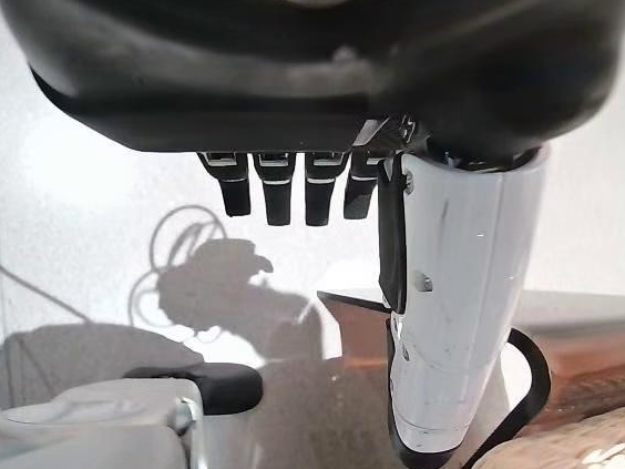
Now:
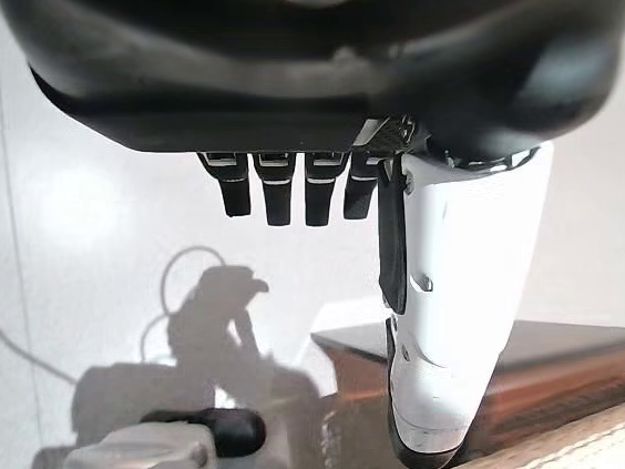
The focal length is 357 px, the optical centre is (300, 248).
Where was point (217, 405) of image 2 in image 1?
[208, 360]
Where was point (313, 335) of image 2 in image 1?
[318, 293]
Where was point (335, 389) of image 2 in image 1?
[339, 353]
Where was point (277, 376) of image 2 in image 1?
[276, 335]
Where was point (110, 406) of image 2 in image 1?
[90, 351]
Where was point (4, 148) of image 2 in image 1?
out of view
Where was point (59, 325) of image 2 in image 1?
[36, 257]
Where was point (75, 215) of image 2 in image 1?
[61, 138]
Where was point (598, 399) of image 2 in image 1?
out of view
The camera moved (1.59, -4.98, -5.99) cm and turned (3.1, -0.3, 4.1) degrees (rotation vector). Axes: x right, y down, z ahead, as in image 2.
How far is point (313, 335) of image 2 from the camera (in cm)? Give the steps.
In image 1: (318, 293)
Lens distortion: small
With the camera's turn undone = (318, 293) rotated by (-3.1, 0.3, -4.1) degrees = (324, 311)
Shift in y = 311 - 335 = -24 px
Pixels from centre = 311 - 248 = 63 px
Depth = (focal length * move down - pixels from centre * move ahead) / shift = (357 * (-4.98) - 63 * (-5.99)) / (-24) = (-1777.86 - (-377.37)) / (-24) = -1400.49 / (-24) = 58.4 cm
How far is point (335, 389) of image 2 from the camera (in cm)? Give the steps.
In image 1: (339, 353)
Lens distortion: small
With the camera's turn undone = (339, 353) rotated by (-3.1, 0.3, -4.1) degrees = (350, 371)
Shift in y = 371 - 389 = -18 px
Pixels from centre = 371 - 248 = 123 px
Depth = (focal length * move down - pixels from centre * move ahead) / shift = (357 * (-4.98) - 123 * (-5.99)) / (-18) = (-1777.86 - (-736.77)) / (-18) = -1041.09 / (-18) = 57.8 cm
